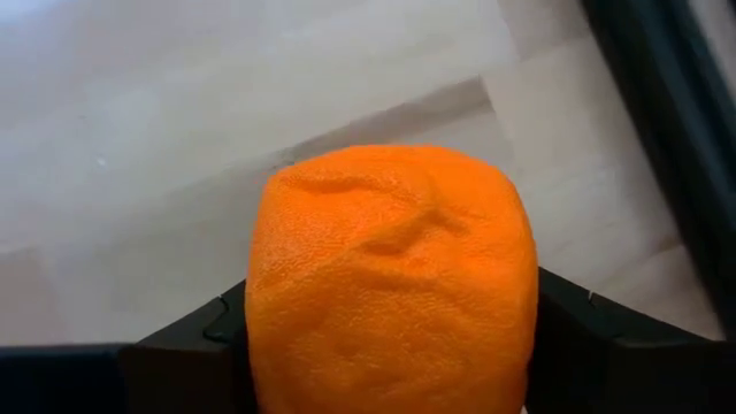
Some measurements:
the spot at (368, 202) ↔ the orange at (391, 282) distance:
1.6cm
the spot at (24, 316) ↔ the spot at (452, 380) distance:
16.5cm
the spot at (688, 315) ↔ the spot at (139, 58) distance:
23.4cm
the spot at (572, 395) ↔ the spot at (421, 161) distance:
5.3cm
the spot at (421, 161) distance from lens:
8.2cm
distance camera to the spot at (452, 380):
6.6cm
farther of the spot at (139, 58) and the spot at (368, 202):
the spot at (139, 58)
